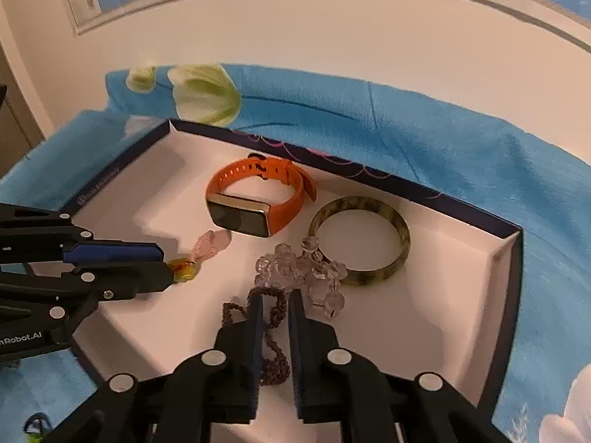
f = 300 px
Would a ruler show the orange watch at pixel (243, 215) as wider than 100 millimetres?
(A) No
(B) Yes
A
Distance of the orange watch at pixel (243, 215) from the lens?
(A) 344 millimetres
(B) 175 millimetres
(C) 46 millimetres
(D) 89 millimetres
B
